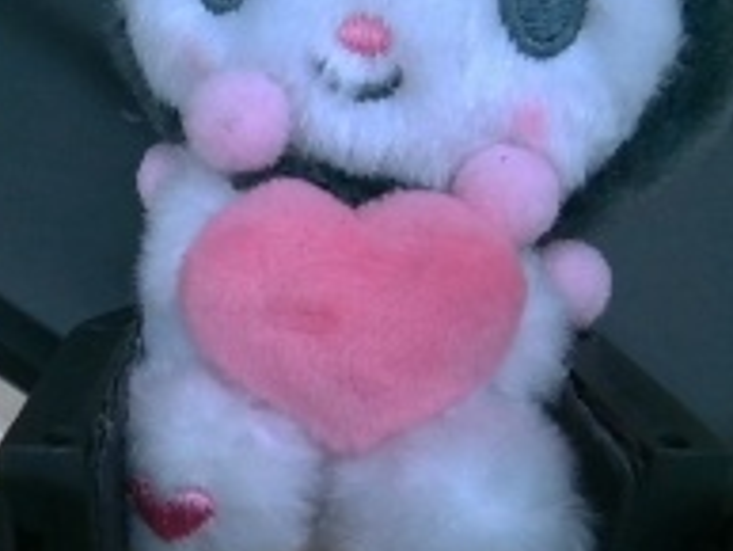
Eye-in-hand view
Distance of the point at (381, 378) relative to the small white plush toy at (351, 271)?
0.9 centimeters
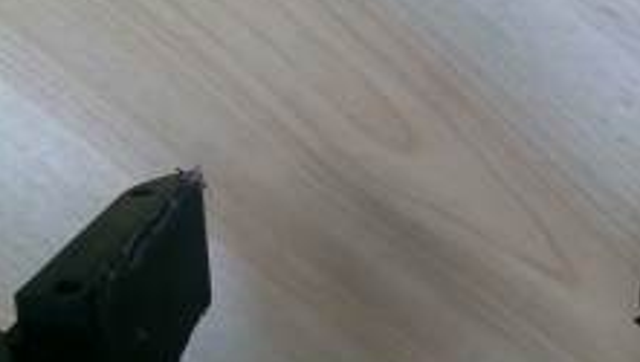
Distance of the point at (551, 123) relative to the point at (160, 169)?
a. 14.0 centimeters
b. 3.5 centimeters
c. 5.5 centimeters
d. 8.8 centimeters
d
